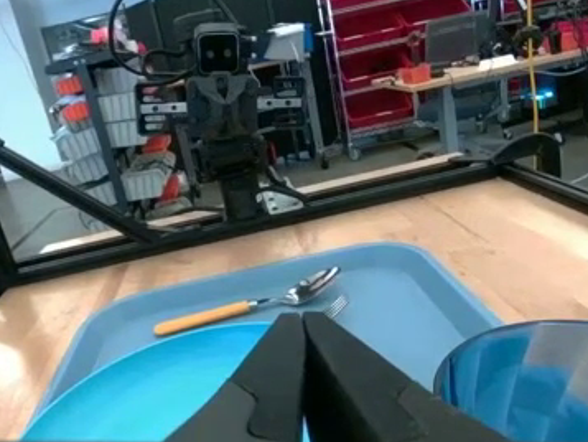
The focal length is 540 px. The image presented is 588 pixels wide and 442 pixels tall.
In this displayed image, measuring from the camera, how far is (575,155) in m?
3.482

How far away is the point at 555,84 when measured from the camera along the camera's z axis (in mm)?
3818

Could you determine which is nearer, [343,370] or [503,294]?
[343,370]

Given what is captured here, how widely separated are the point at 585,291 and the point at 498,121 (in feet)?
11.957

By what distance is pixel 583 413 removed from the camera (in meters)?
0.214

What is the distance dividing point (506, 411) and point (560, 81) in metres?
4.127

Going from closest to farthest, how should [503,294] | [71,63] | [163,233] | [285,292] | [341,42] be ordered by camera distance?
[503,294]
[285,292]
[163,233]
[71,63]
[341,42]

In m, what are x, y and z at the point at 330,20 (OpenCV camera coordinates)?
(0.267, -1.564, 4.262)

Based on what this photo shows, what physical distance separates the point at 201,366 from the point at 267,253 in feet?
0.843

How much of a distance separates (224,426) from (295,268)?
20.83 inches

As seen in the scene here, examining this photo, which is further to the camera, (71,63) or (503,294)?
(71,63)

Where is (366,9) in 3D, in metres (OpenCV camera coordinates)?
(0.550, -1.655, 4.290)

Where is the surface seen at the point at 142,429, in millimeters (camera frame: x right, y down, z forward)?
(-107, 146, 359)

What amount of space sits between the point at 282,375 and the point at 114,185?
8.590ft

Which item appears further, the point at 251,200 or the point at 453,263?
the point at 251,200

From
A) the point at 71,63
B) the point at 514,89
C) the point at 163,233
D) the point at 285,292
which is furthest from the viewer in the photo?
the point at 514,89

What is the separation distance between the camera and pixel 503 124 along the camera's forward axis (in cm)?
383.4

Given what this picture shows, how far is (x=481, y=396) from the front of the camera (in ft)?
0.679

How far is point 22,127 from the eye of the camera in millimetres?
4439

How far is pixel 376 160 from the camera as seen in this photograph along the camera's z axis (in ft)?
13.252

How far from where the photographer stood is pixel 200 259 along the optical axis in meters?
0.681

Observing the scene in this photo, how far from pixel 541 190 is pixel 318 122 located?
3.905 m

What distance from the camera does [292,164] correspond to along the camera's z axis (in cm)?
452.6
